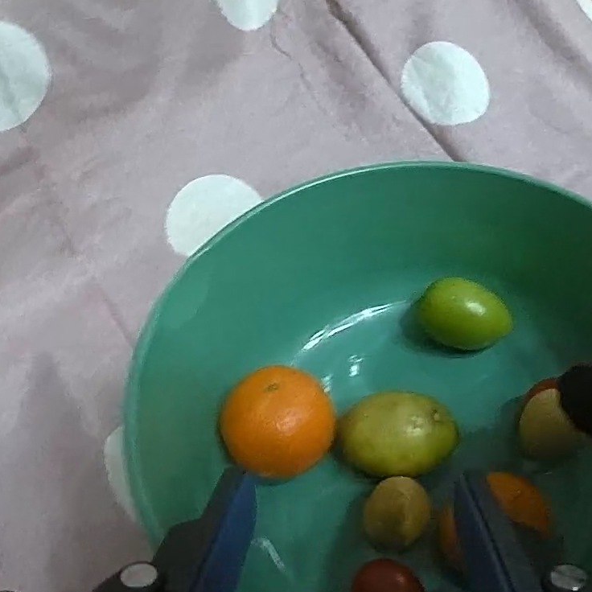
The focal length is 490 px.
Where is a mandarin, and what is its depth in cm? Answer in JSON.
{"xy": [279, 424], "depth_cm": 18.1}
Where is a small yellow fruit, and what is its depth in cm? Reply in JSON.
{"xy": [396, 512], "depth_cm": 17.4}
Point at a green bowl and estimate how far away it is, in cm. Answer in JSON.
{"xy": [327, 217], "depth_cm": 20.6}
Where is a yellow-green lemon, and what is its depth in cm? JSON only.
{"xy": [400, 436], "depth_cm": 18.1}
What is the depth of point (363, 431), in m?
0.185
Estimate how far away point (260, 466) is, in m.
0.183
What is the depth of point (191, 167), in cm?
30.7
